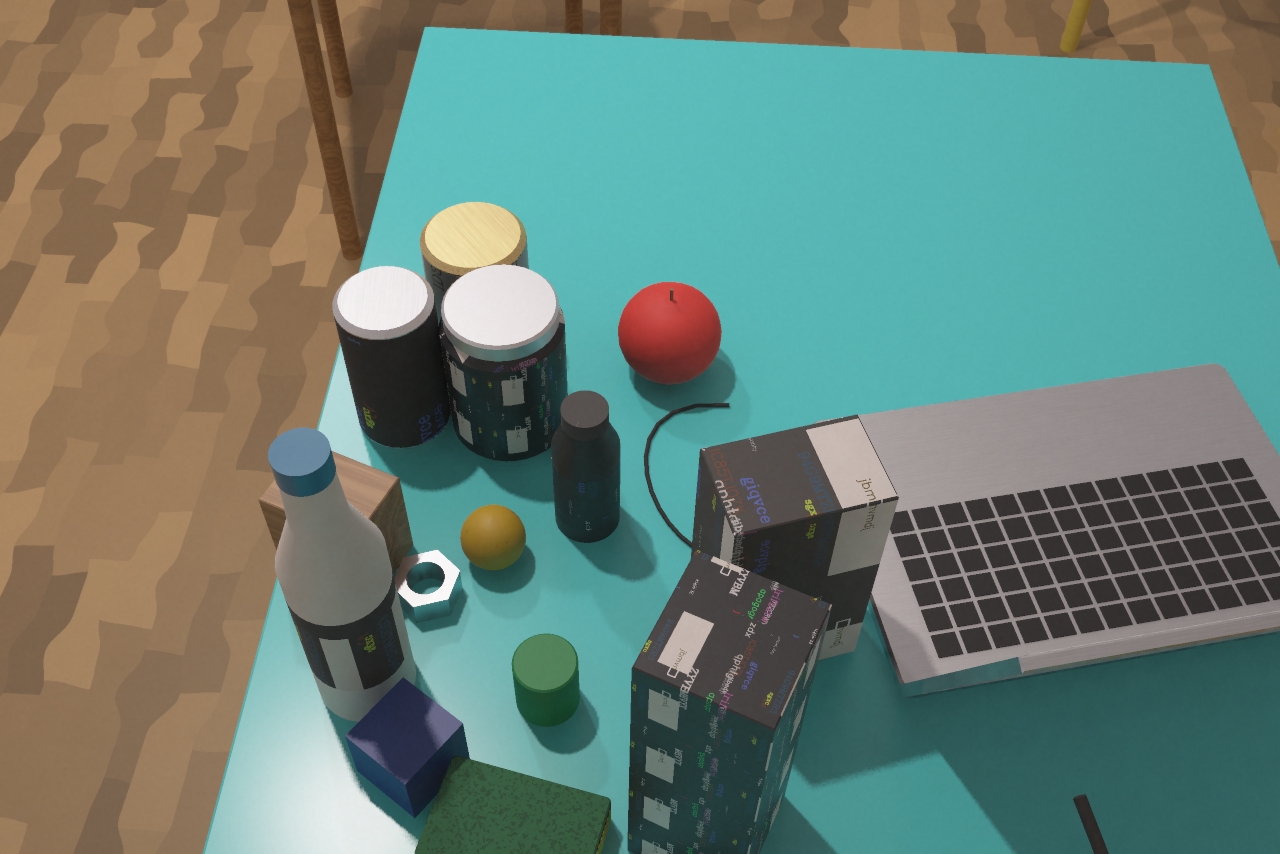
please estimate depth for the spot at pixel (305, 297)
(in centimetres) The spot at pixel (305, 297) sits about 186.7 centimetres away.
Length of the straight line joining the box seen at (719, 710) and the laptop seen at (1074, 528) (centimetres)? Roughly 40.5 centimetres in a straight line.
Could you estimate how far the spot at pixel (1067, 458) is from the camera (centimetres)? It's about 92.8 centimetres away.
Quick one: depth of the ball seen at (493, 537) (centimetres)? 84.6 centimetres or so.
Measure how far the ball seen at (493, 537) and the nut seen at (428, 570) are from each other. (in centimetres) Best guess: 5.3 centimetres.
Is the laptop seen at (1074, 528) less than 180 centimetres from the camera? Yes.
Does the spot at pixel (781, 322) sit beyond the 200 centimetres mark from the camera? No.
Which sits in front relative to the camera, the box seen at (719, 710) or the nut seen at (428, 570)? The box is nearer.
